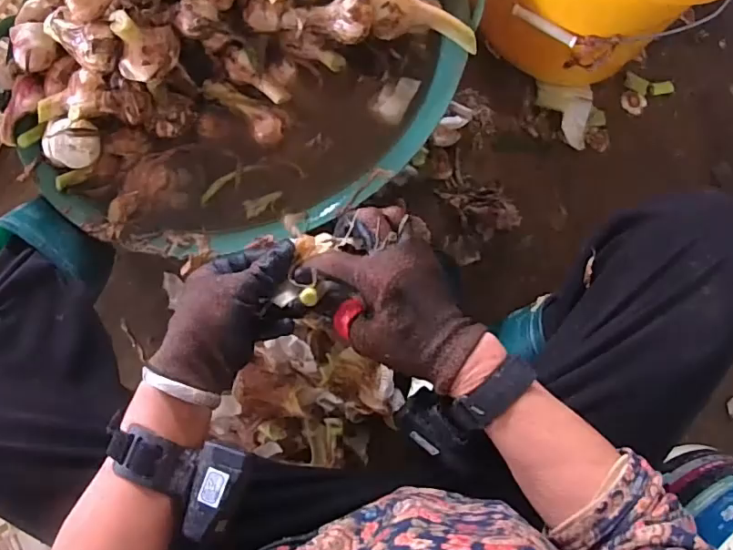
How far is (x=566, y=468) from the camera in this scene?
34.9 centimetres

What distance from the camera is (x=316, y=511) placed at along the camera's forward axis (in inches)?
16.10

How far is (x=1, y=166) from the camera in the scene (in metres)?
0.741

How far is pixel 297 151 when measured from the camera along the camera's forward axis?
58.6 cm

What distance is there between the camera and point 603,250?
0.445 m

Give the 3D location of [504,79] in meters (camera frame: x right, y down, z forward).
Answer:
(0.198, -0.274, 0.742)

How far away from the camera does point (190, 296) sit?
14.72 inches

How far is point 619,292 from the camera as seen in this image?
41.3 centimetres

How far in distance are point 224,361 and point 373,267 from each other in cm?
11.9

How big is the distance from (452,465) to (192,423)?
0.619ft

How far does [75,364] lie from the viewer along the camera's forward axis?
0.443 meters

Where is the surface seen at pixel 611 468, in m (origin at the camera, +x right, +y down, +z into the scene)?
(0.168, 0.127, 0.337)

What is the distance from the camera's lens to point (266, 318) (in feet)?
1.372

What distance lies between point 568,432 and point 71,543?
34.1cm

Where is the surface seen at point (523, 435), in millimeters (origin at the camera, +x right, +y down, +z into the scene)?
(109, 108, 362)
